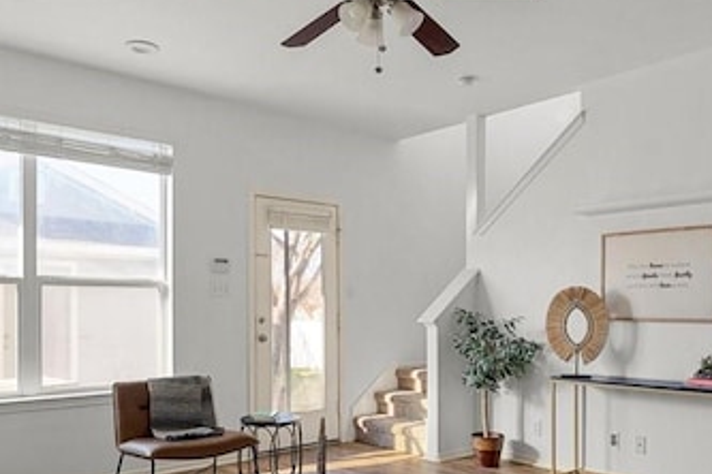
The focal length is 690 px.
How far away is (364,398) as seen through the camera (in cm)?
636

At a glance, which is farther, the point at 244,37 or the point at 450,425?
the point at 450,425

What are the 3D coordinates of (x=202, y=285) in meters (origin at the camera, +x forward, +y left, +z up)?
(5.34, 1.17, -0.39)

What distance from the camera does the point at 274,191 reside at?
5851 millimetres

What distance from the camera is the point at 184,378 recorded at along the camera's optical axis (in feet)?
14.6

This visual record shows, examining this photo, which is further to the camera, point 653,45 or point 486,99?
point 486,99

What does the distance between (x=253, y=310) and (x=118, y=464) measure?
1.61m

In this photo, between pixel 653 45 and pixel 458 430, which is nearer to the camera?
pixel 653 45

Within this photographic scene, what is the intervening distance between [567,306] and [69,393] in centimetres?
349

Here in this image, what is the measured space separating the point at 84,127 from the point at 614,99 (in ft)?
12.0

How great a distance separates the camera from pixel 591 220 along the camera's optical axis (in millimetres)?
4883

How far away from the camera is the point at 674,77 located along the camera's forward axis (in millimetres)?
4515

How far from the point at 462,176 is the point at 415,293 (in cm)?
149

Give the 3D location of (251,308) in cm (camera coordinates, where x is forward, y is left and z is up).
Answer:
(558, 84, -59)

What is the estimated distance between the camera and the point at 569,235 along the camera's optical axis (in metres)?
5.02

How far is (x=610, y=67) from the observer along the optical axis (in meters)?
4.71

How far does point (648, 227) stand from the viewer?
178 inches

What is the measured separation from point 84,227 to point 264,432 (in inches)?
83.8

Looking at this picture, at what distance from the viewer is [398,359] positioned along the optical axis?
263 inches

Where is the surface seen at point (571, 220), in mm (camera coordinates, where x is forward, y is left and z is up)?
(5007, -1588, 107)

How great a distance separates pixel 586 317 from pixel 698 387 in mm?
956
